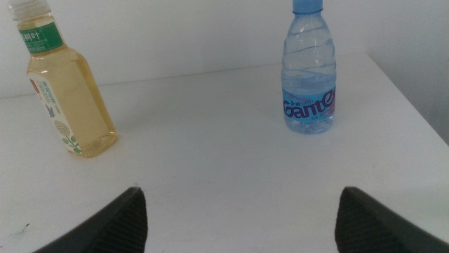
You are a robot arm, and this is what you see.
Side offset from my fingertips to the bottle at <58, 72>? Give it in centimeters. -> 20.1 cm to the left
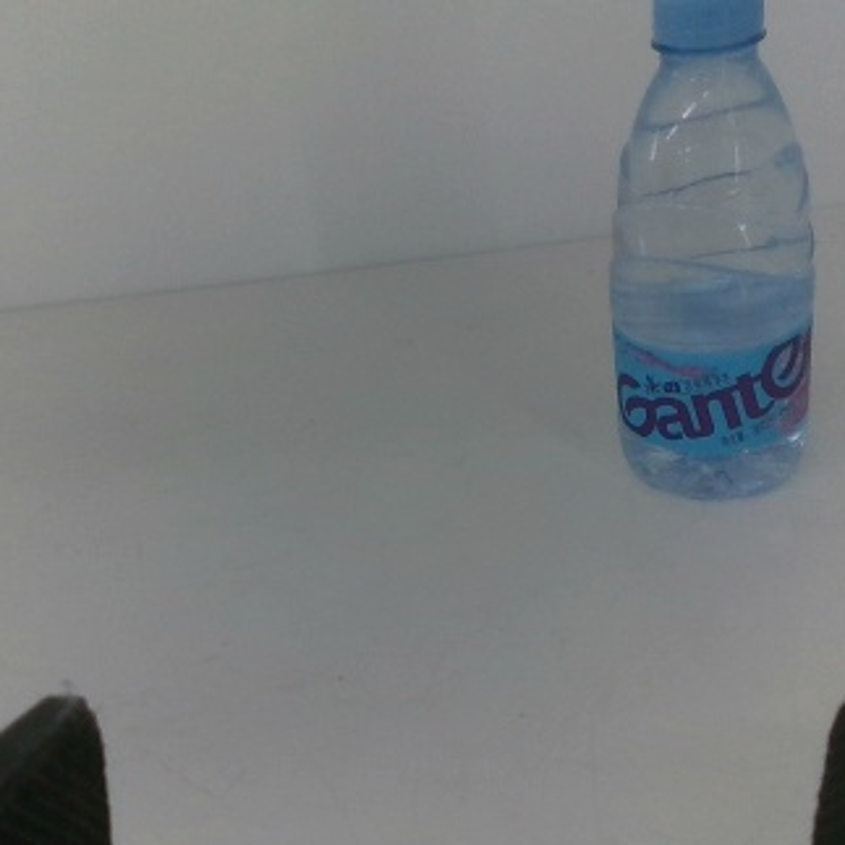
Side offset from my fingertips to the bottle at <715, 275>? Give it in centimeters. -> 9.2 cm to the right
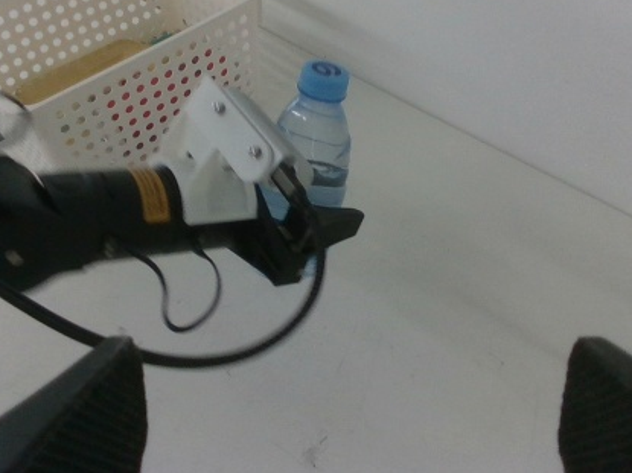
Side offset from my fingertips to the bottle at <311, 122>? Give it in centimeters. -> 1.0 cm to the left
